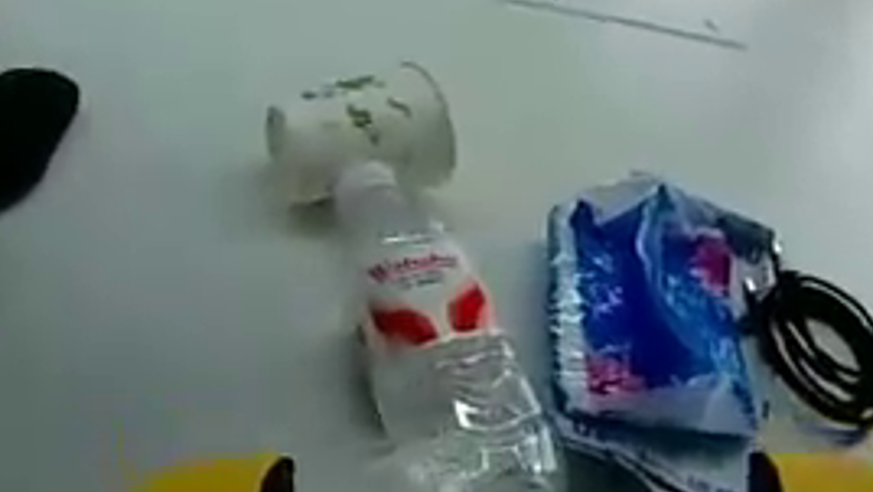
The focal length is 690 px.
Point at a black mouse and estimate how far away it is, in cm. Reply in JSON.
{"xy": [4, 131], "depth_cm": 27.3}
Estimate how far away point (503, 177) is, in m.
0.416
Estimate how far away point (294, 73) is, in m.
0.428
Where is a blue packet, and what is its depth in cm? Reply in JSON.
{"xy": [649, 255], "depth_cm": 34.3}
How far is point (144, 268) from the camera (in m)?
0.278
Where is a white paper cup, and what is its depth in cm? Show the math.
Pixel: (389, 115)
Edge pixels: (270, 159), (448, 117)
Size in the image = √((448 - 270)² + (159 - 117)²) = 183 px
True size ≈ 9.1 cm
Distance from the camera = focal length · true size / size in the image = 690 · 9.1 / 183 = 34.3 cm
